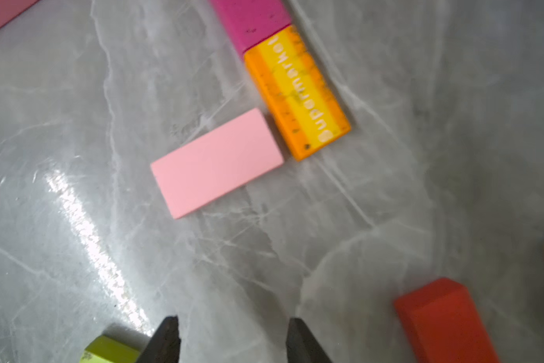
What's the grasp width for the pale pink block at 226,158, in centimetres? 2.9 centimetres
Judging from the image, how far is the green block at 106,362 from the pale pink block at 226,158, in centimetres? 10.7 centimetres
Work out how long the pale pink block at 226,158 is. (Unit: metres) 0.060 metres
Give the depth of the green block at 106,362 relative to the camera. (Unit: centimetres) 12.5 centimetres
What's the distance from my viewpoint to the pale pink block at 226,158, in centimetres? 12.9 centimetres
